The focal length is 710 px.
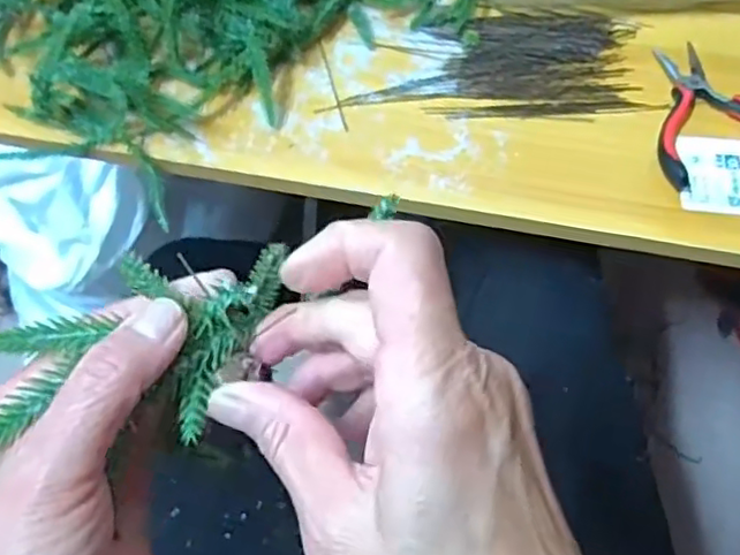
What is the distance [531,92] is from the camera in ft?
1.59

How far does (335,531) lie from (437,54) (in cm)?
39.9

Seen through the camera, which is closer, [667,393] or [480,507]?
[480,507]

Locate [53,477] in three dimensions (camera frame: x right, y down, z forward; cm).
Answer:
(-8.5, 5.3, 19.2)

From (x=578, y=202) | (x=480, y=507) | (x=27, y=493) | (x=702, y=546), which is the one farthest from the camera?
(x=702, y=546)

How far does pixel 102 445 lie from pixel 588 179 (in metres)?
0.34

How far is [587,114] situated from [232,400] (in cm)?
34.9

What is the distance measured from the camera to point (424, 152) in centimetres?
46.3

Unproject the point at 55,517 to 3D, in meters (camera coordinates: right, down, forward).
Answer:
(-0.084, 0.064, 0.191)

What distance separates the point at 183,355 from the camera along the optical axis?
0.22 meters

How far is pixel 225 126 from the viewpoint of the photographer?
480mm

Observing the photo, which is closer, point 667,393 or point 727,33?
point 727,33

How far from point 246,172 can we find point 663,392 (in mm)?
667

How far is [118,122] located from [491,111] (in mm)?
256

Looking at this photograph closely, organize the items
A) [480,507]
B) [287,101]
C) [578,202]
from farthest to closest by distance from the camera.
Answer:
1. [287,101]
2. [578,202]
3. [480,507]

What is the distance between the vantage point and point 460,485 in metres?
0.17

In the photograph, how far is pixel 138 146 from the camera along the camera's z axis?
47.2cm

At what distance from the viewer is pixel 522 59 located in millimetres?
500

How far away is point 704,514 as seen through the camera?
828 mm

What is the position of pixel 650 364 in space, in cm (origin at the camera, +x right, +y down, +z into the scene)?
(35.9, 11.1, 90.8)

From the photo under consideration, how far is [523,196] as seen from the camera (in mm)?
443

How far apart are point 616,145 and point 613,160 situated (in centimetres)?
1.2

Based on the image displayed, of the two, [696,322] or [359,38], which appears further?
[696,322]
